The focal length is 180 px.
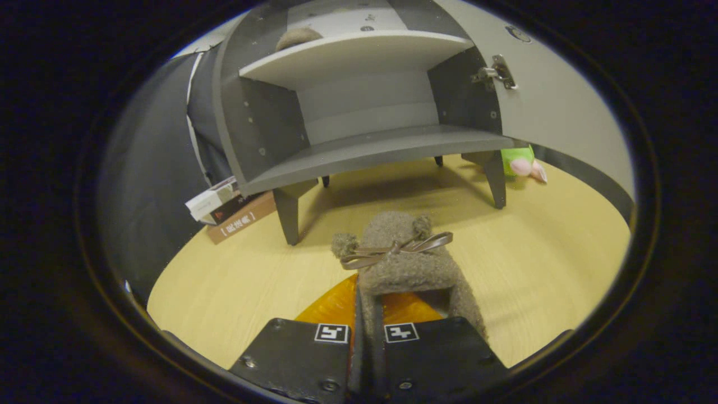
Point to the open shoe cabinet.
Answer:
(364, 148)

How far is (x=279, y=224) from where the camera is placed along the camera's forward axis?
33.6 centimetres

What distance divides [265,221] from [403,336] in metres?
0.39

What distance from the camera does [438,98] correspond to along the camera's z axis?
0.31 meters

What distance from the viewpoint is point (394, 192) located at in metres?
0.35

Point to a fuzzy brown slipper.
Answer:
(401, 263)

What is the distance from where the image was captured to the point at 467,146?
15.7 centimetres

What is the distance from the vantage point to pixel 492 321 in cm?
9.9

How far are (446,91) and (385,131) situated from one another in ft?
0.55

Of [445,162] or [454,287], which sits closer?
[454,287]

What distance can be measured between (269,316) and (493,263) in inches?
10.11

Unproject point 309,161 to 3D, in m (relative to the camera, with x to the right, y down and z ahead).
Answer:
(-0.068, -0.066, 0.207)

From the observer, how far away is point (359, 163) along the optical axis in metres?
0.17

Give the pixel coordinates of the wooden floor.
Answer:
(561, 253)

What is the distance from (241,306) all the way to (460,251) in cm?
28.7

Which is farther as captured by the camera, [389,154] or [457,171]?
[457,171]

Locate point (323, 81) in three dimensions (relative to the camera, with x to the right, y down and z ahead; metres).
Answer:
(-0.093, -0.326, 0.303)

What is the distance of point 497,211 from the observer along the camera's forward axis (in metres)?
0.23

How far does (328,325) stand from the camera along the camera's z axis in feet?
0.23

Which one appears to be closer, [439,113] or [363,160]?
[363,160]
